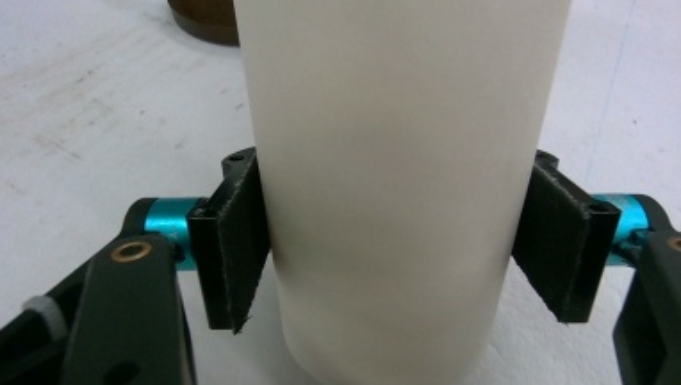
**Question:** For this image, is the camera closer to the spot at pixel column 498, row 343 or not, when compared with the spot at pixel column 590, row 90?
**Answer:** yes

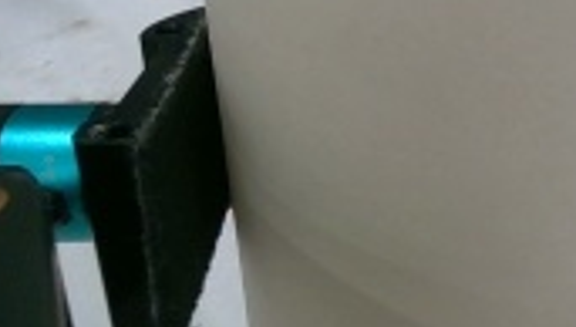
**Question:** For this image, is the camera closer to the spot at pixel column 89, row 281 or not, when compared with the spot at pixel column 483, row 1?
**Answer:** no

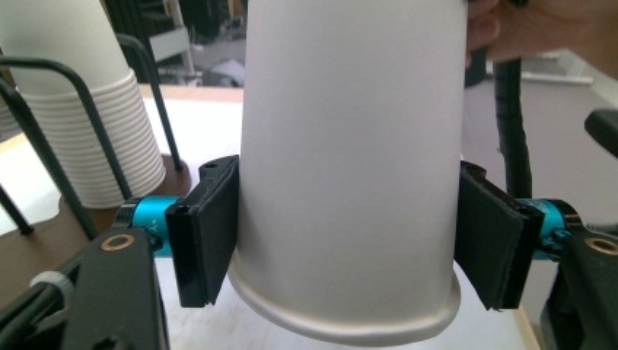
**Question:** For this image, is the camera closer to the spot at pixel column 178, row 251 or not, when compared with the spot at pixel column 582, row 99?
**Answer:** yes

